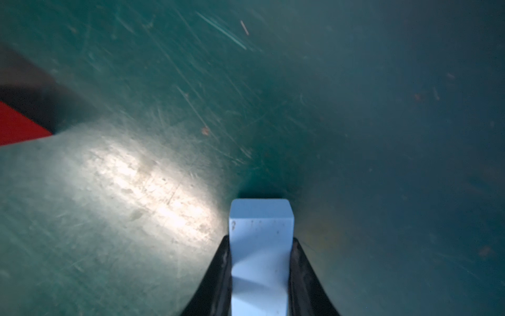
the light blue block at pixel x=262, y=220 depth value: 7.7 centimetres
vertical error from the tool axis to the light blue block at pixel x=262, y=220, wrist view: up by 3.0 centimetres
